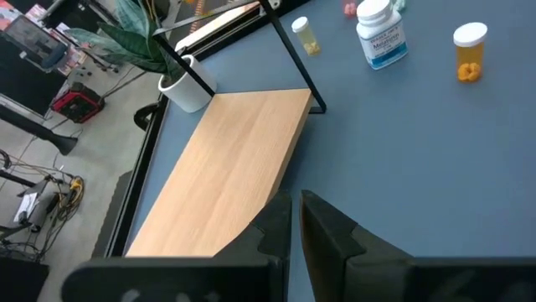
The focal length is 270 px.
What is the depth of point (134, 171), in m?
0.552
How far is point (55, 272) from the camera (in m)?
2.231
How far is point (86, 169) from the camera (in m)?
2.939
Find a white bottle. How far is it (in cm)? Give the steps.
Pixel: (380, 30)
Edge pixels: (360, 38), (401, 24)
Size in the image = sqrt((401 - 360)**2 + (38 - 24)**2) = 43 px
Actual size ~ 5.1 cm
Distance from the camera = focal length * actual size / size in the image = 270 * 5.1 / 43 = 32.0 cm
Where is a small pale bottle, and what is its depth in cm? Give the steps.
Pixel: (300, 24)
Edge pixels: (297, 18), (313, 55)
Size in the image = sqrt((313 - 297)**2 + (55 - 18)**2) = 40 px
Actual size ~ 6.5 cm
Distance from the camera = focal length * actual size / size in the image = 270 * 6.5 / 40 = 43.9 cm
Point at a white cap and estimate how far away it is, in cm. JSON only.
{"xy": [470, 33], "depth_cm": 25.8}
